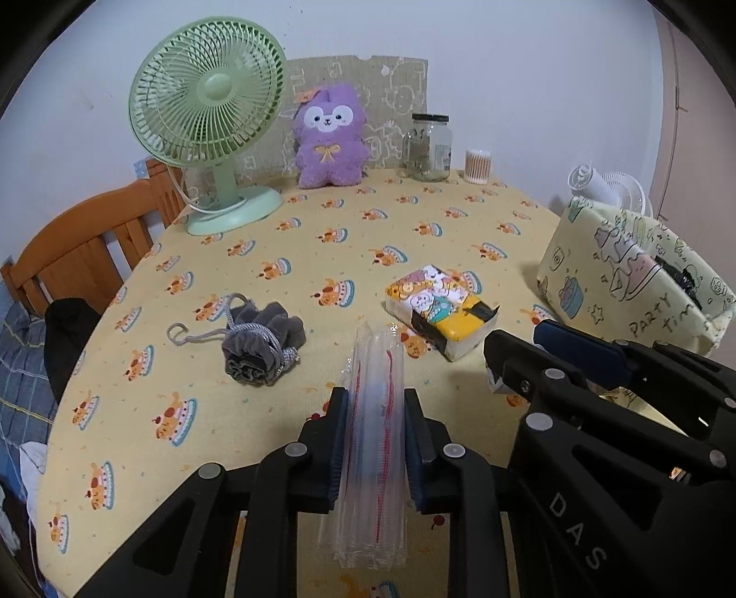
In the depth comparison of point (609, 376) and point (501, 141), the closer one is point (609, 376).
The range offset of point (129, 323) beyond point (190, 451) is 9.2 cm.
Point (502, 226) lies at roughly 36.2 cm from the camera.
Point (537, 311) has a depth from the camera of 22.2 cm.
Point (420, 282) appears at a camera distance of 21.5 cm.
